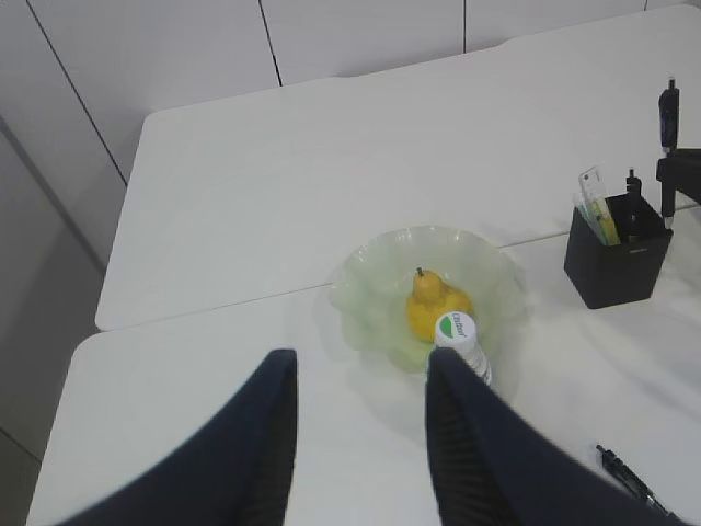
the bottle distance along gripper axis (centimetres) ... 26.2
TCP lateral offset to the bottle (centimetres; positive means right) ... 7.6
